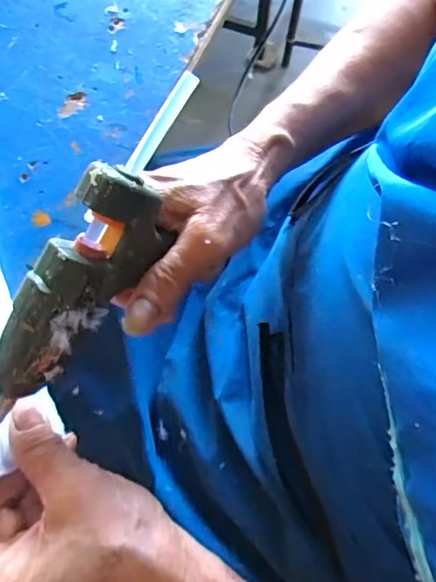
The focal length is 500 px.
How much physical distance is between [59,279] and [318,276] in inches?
5.15

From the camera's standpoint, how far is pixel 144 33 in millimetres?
366

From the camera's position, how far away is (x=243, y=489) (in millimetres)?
335

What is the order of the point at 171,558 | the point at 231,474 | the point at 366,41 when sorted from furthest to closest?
the point at 231,474
the point at 366,41
the point at 171,558

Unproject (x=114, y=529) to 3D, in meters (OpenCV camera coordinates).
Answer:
(-0.041, 0.091, 0.218)

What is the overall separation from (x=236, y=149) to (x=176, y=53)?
146mm

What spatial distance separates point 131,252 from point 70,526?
11.2 cm

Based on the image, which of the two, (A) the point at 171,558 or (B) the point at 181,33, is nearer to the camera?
(A) the point at 171,558

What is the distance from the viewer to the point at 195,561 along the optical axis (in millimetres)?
228

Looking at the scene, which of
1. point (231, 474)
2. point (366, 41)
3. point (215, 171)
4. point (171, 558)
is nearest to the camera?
point (171, 558)

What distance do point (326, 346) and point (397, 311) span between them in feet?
0.249

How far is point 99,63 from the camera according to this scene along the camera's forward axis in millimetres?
354

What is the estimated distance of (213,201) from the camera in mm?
239

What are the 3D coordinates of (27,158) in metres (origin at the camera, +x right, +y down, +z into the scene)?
(-0.128, -0.091, 0.324)

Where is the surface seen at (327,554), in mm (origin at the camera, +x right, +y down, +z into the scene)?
(56, 131, 285)

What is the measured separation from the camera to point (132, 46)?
0.360 metres

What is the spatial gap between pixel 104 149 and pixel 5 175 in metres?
0.067

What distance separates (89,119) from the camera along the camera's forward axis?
338 millimetres

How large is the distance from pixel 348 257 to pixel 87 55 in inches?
10.10

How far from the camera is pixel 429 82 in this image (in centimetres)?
19.4

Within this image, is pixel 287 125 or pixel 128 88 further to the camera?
pixel 128 88

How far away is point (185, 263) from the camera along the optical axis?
23.4 centimetres

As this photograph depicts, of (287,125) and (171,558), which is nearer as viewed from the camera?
(171,558)
